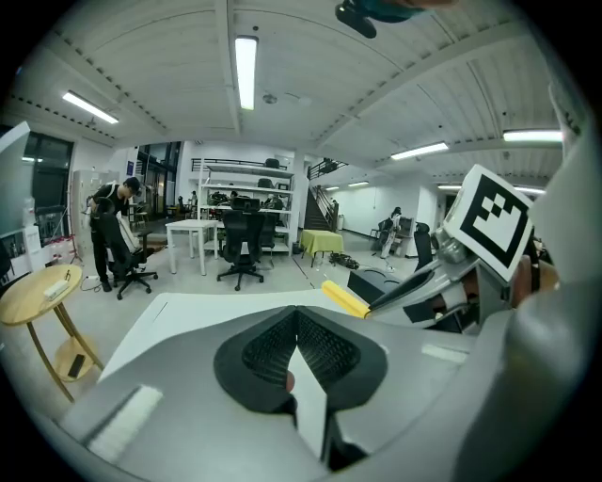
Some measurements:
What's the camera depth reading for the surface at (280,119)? 2.37 metres
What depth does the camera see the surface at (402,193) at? 4.08 metres
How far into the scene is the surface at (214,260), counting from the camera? 2.50 metres
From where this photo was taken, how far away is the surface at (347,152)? 3.54 metres
